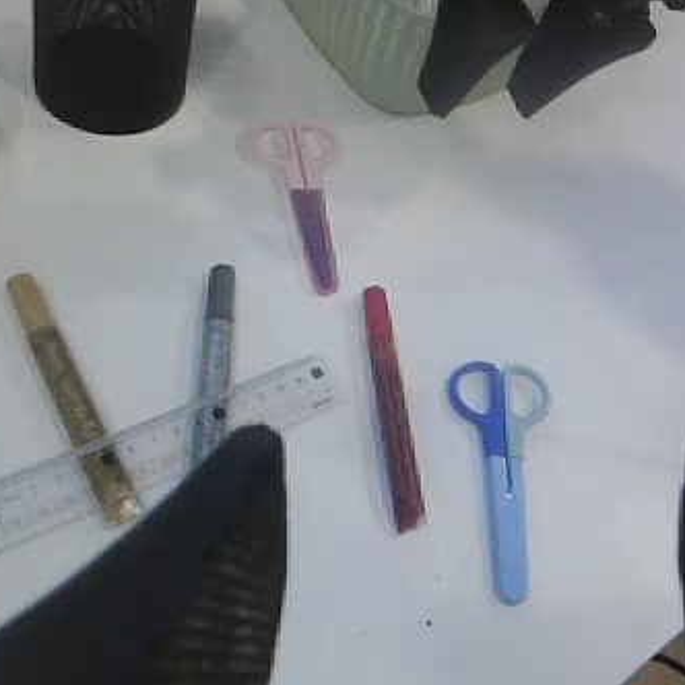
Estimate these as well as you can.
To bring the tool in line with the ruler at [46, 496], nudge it left.
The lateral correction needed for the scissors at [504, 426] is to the right.
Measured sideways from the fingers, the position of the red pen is four centimetres left.
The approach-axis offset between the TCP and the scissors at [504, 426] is thirty-three centimetres.
